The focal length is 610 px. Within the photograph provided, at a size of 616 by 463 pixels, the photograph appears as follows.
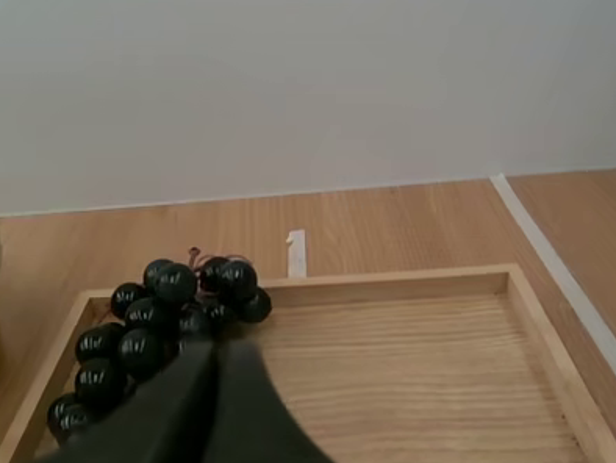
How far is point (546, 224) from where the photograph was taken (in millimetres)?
430

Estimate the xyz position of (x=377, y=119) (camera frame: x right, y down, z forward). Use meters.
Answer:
(0.054, -0.087, 0.469)

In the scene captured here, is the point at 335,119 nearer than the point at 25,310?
No

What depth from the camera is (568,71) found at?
450 mm

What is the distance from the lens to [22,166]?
1.594 feet

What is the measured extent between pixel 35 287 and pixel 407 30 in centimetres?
31.9

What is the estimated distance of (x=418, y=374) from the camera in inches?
12.13

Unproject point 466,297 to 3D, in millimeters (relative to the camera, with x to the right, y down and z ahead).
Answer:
(92, 38, 355)

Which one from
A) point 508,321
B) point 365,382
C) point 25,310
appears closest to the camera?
point 365,382

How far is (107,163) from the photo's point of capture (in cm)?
48.5

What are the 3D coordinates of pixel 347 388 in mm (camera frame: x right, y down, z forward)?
(20, 78, 305)

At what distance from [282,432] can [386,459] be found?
20.4 centimetres

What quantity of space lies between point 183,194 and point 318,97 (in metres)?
0.139

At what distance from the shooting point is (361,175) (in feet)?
1.622

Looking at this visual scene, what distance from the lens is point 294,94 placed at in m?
0.458

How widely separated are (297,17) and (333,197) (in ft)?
0.469

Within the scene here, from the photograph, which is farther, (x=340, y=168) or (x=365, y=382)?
(x=340, y=168)

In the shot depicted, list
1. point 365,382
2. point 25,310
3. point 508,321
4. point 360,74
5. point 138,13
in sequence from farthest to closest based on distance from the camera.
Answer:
1. point 360,74
2. point 138,13
3. point 25,310
4. point 508,321
5. point 365,382

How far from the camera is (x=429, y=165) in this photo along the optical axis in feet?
1.608

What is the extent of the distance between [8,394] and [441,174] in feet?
1.136

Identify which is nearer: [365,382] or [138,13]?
[365,382]

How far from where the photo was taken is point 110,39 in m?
0.432

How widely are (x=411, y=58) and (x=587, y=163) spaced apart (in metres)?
0.172
